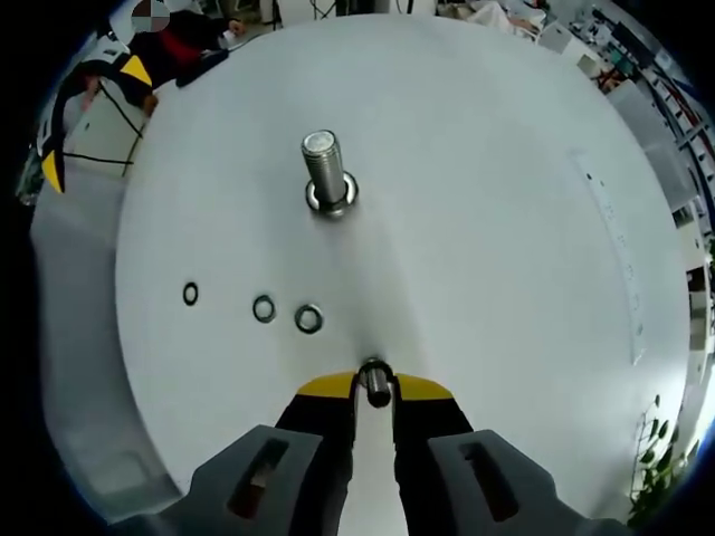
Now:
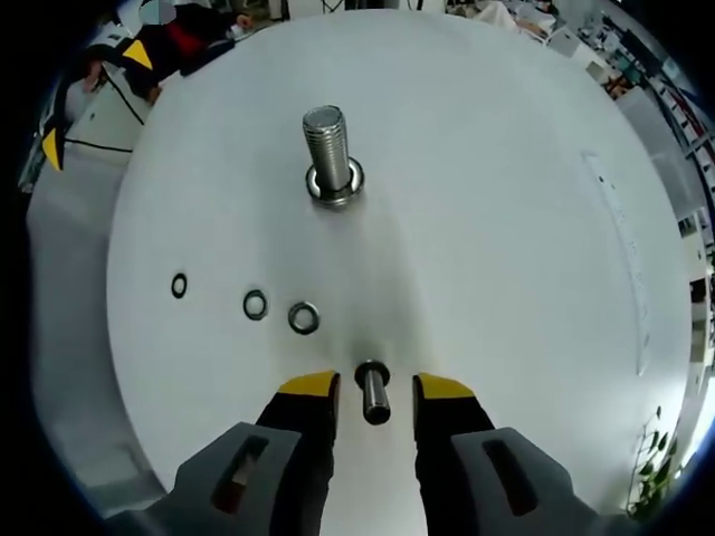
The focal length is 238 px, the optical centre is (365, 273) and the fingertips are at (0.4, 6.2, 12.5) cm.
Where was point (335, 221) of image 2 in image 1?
[333, 230]
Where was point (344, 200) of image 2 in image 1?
[341, 211]
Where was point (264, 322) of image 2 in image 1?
[272, 324]
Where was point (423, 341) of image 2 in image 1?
[417, 339]
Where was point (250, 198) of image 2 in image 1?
[254, 210]
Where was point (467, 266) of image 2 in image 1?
[457, 268]
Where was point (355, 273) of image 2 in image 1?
[353, 277]
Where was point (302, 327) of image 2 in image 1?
[308, 328]
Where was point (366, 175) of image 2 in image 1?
[360, 187]
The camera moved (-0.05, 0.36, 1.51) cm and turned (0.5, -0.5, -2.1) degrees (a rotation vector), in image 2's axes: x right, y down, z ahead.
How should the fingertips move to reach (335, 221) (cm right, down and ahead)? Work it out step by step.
Match in image 1: (333, 230)
Lens distortion: small
With the camera's turn undone = (333, 230) rotated by (-0.5, 0.5, 2.1) degrees = (337, 231)
Shift in y = 231 - 221 = 10 px
Pixels from centre = 231 - 273 = -42 px
Depth = (focal length * move down - pixels from centre * move ahead) / shift = (238 * 0.36 - (-42) * 1.51) / 10 = (85.68 - (-63.42)) / 10 = 149.1 / 10 = 14.9 cm
Right of the camera = (x - centre x) * depth / focal length = (335 - 365) * 14.9 / 238 = -1.9 cm
Down from the camera = (y - centre y) * depth / focal length = (221 - 273) * 14.9 / 238 = -3.3 cm
From the fingertips = (right, down, depth) - fingertips = (-1.9, -3.3, 14.9) - (0.4, 6.2, 12.5) = (-2.3, -9.5, 2.4) cm
Between the fingers? no
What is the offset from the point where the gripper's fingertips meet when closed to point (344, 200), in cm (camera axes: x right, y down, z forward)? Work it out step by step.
Match in image 1: (341, 211)
Lens distortion: too large to triangulate
Estimated depth: about 13.5 cm
Right of the camera: about -1.2 cm
Down from the camera: about -4.3 cm
From the fingertips = (right, down, depth) - fingertips = (-1.2, -4.3, 13.5) - (0.4, 6.2, 12.5) = (-1.6, -10.5, 1.0) cm
Between the fingers? no
